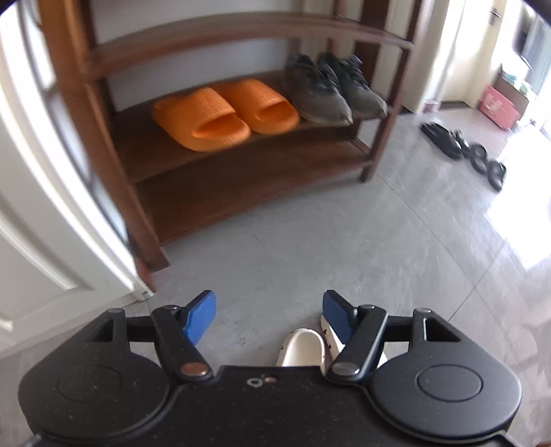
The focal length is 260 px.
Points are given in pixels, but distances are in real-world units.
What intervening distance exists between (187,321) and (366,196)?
733 mm

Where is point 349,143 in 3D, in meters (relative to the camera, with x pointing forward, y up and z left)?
(0.730, 0.278, -0.233)

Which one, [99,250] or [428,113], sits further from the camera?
[428,113]

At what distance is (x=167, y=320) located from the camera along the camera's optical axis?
85 millimetres

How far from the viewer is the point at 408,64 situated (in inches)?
17.25

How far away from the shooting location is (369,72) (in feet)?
1.815

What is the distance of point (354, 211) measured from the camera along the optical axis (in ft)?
2.294

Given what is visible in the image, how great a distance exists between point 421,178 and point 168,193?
2.761ft

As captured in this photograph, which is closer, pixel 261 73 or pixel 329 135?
pixel 261 73

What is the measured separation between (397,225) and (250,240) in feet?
1.387

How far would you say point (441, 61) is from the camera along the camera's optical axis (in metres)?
0.910

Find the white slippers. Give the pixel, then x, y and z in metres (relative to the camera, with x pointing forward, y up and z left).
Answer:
(301, 347), at (0.467, -0.225, -0.056)

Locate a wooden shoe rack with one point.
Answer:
[220, 154]

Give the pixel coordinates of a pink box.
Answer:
[497, 106]

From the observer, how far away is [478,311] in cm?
52.7

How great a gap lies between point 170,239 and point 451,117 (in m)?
1.732

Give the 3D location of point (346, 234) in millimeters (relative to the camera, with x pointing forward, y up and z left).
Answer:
(654, -1, -193)

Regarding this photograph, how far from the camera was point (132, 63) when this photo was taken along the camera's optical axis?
221 millimetres

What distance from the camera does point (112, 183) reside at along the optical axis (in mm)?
332

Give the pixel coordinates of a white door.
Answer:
(45, 206)

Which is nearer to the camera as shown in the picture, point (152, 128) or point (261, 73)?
point (152, 128)
